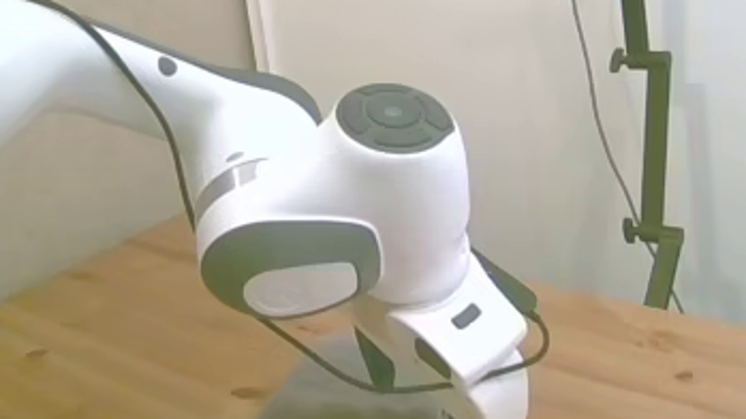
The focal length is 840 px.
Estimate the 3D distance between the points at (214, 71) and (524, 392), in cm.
30.5
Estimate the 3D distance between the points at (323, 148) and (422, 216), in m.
0.072
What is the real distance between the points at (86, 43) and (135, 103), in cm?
6.2
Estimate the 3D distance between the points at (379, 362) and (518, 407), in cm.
16.4
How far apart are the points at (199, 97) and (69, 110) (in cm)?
8.5
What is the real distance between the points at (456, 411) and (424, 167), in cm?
22.2
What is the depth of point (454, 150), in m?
0.495
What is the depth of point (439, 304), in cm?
55.6
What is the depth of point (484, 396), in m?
0.552
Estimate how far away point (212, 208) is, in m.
0.514
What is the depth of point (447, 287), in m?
0.551
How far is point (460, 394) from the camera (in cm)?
58.6
